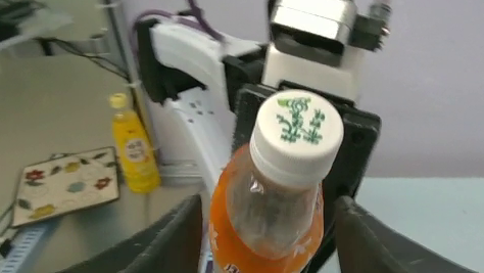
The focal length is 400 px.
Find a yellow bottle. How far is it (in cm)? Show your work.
Pixel: (133, 142)
Edge pixels: (117, 147), (147, 139)
Size in the image = √((147 - 117)² + (147 - 139)²) = 31 px
Actual size ≈ 6.1 cm
Depth = focal length · actual size / size in the image = 400 · 6.1 / 31 = 78.7 cm
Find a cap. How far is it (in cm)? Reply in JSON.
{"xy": [297, 137], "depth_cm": 12.6}
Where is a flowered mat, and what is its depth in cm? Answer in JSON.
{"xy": [58, 183], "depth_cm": 88.1}
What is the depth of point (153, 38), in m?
0.511
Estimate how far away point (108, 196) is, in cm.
83.3
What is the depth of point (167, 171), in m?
0.914
